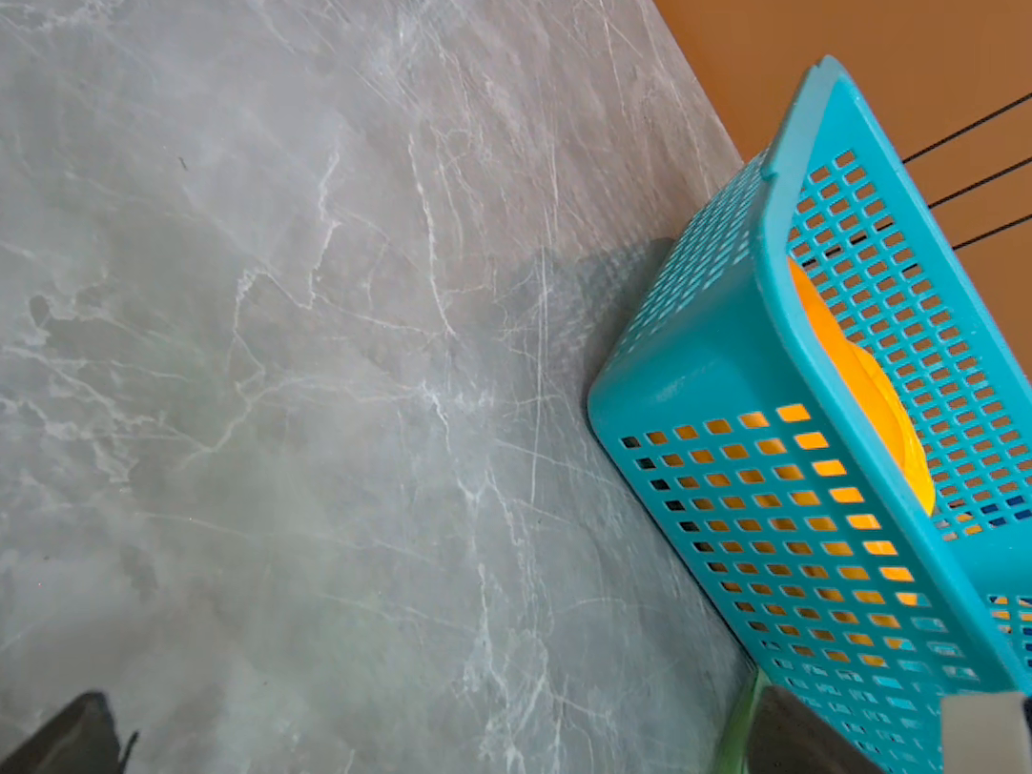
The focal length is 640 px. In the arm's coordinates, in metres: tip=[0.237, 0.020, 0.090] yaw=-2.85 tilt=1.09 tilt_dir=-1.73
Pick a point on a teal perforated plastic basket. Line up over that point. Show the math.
Teal perforated plastic basket: at (885, 603)
Spot straight below the gripper: (218, 714)
Gap right in the image: about 0.195 m
Gap up in the image: about 0.028 m
Image right, in the arm's axes = (cos(yaw), sin(yaw)) = (cos(-2.85), sin(-2.85)) = (-0.958, -0.287)
Image up, in the arm's axes = (-sin(yaw), cos(yaw)) = (0.287, -0.958)
Move = gap right * image right + gap up * image up = 0.195 * (-0.958, -0.287) + 0.028 * (0.287, -0.958) = (-0.179, -0.083) m
New position = tip + move = (0.237, 0.020) + (-0.179, -0.083) = (0.058, -0.063) m
Distance to move = sqrt((-0.179)^2 + (-0.083)^2) = 0.197 m
Already lined up (within 0.02 m)? 0.197 >= 0.02, so no
